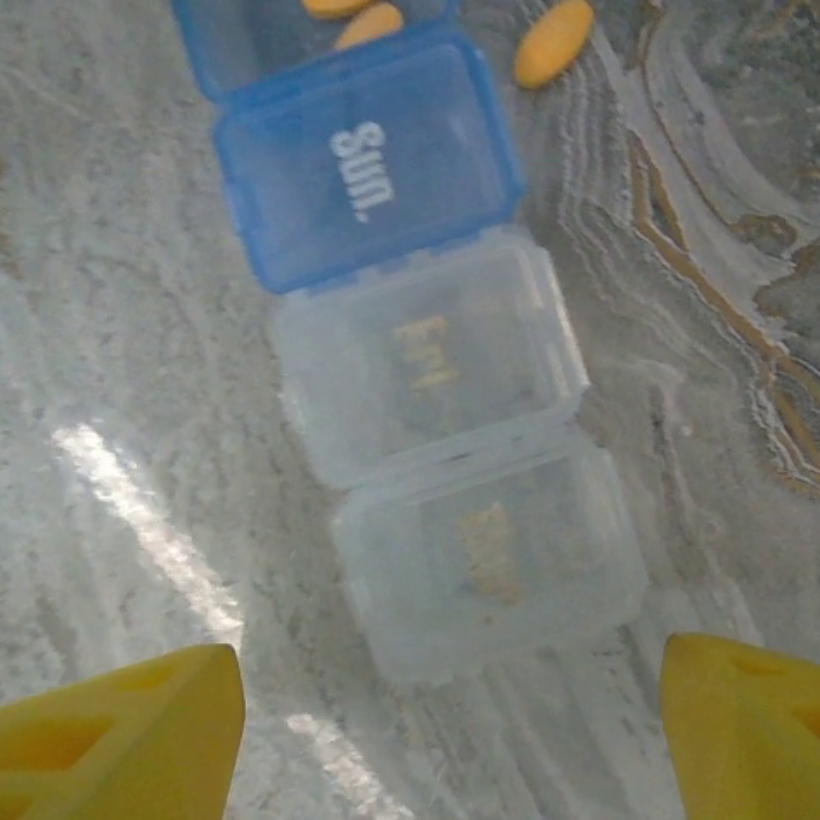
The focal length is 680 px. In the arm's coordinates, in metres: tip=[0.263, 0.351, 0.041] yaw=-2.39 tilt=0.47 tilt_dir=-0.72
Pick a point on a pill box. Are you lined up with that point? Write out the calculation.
Pill box: pixel (424, 433)
Going straight down, the gripper lands at: (453, 653)
Offset right in the picture ~ -0.003 m
Offset up in the picture ~ 0.033 m
Picture right, in the arm's axes = (cos(yaw), sin(yaw)) = (cos(-2.39), sin(-2.39)) = (-0.731, -0.683)
Picture up, in the arm's axes = (-sin(yaw), cos(yaw)) = (0.683, -0.731)
Move = offset right * picture right + offset up * picture up = -0.003 * (-0.731, -0.683) + 0.033 * (0.683, -0.731) = (0.025, -0.022) m
Goal = tip + move = (0.263, 0.351) + (0.025, -0.022) = (0.288, 0.329) m
Length of the move = sqrt(0.025**2 + (-0.022)**2) = 0.033 m
Lined up (within 0.02 m)? 0.033 >= 0.02, so no
